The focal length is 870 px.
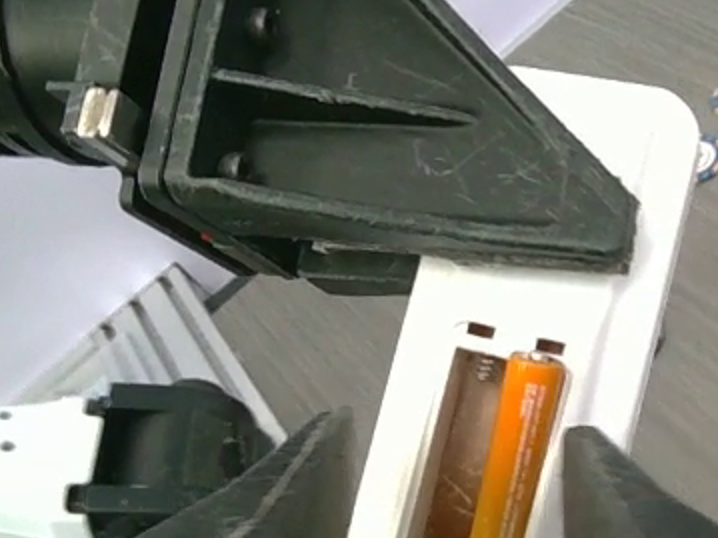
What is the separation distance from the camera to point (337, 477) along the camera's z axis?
0.399 ft

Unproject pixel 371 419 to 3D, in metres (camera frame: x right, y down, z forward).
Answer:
(0.008, 0.092, 0.529)

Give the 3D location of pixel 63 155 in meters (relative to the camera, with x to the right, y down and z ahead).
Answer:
(-0.068, -0.026, 0.216)

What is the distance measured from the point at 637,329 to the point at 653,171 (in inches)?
1.20

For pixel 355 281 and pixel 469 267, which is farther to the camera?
pixel 355 281

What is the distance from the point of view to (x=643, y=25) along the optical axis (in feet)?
2.048

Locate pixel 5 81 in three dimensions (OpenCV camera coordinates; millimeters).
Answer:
(-76, -40, 202)

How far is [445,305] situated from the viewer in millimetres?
166

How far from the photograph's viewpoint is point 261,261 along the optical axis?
199 millimetres

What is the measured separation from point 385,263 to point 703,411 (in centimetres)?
29.0

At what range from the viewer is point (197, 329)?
2.190 ft

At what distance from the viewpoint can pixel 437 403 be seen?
0.160 m

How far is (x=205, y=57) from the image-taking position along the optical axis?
6.45 inches

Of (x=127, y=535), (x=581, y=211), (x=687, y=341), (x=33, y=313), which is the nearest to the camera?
(x=581, y=211)

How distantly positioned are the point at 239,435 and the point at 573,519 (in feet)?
1.045

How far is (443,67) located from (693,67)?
47.0 centimetres

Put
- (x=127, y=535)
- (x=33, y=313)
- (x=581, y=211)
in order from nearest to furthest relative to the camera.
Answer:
(x=581, y=211), (x=127, y=535), (x=33, y=313)

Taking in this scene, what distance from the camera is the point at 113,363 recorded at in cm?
69.4

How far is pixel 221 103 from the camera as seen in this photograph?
0.166m

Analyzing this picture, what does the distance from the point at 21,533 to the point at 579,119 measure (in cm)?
32.2

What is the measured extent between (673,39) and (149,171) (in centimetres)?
52.9

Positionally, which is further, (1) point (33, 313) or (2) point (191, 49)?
(1) point (33, 313)

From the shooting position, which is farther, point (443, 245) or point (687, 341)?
point (687, 341)
